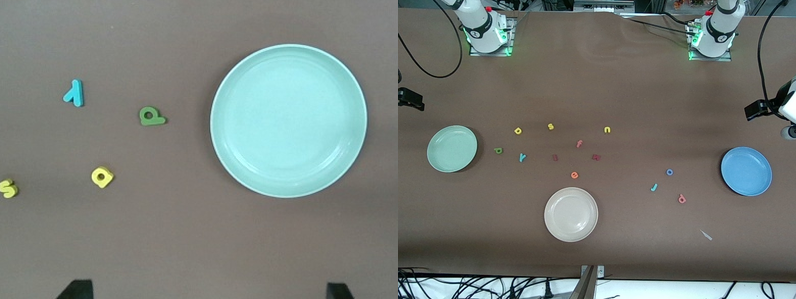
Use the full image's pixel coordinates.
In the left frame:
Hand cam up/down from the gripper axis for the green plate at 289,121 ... up
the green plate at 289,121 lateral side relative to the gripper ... right
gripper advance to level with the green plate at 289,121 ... 36.5 centimeters
